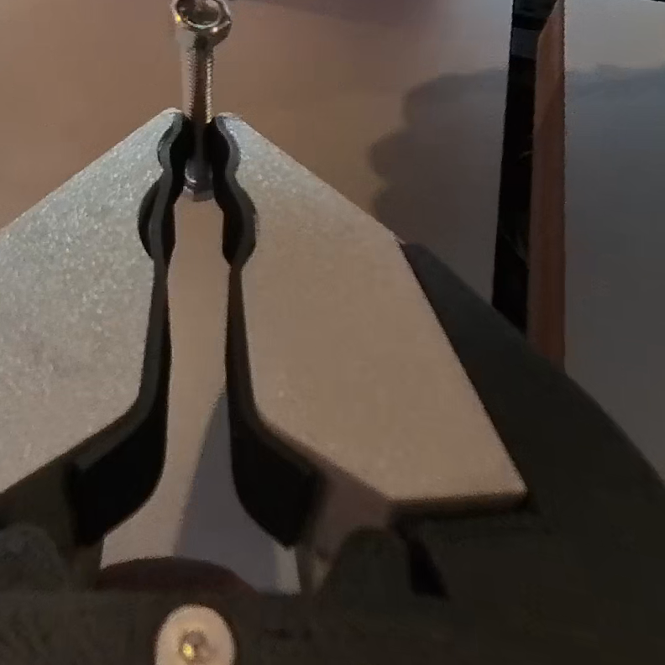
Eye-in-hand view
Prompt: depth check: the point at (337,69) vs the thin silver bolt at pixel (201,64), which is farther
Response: point at (337,69)

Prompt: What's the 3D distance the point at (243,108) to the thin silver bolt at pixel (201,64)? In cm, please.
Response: 13.2

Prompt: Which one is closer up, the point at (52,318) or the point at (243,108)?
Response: point at (52,318)

